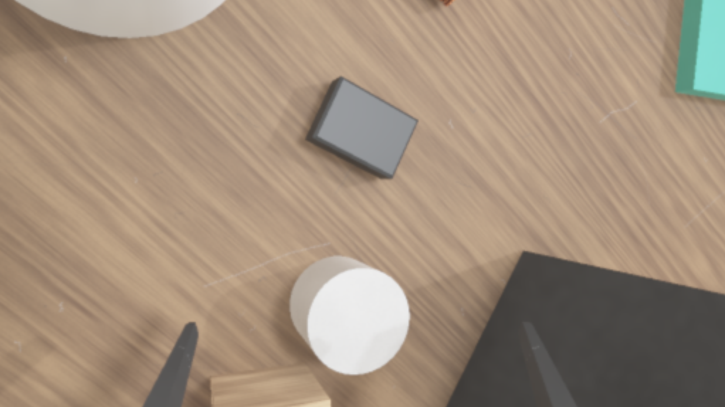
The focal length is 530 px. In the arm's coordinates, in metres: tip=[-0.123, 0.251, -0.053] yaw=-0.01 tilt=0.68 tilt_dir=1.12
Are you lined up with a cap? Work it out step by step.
Cap: at (349, 314)
Spot straight below the gripper: (331, 305)
Offset right in the picture ≈ 0.006 m
Offset up in the picture ≈ -0.003 m
Picture right, in the arm's axes = (cos(yaw), sin(yaw)) = (cos(-0.01), sin(-0.01)) = (1.000, -0.010)
Picture up, in the arm's axes = (-sin(yaw), cos(yaw)) = (0.010, 1.000)
Move = offset right × picture right + offset up × picture up = 0.006 × (1.000, -0.010) + (-0.003) × (0.010, 1.000) = (0.006, -0.003) m
New position = tip + move = (-0.123, 0.251) + (0.006, -0.003) = (-0.117, 0.248) m
Distance to move = √(0.006² + (-0.003)²) = 0.007 m
Lined up (within 0.02 m)? 0.007 < 0.02, so yes
